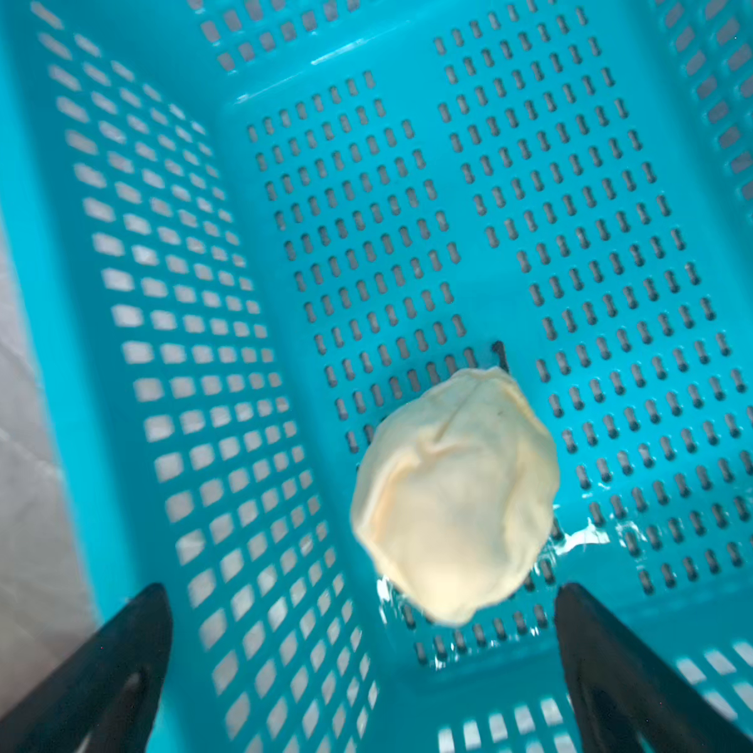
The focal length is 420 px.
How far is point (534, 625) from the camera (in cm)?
18.1
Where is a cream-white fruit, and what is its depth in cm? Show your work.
Location: (457, 484)
Endpoints: (371, 556), (551, 438)
Size in pixels = sqrt((551 - 371)**2 + (556 - 438)**2) = 215 px
Actual size ~ 7.0 cm
Depth = focal length * actual size / size in pixels = 420 * 7.0 / 215 = 13.7 cm
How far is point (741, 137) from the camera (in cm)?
16.1
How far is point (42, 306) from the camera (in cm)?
10.6
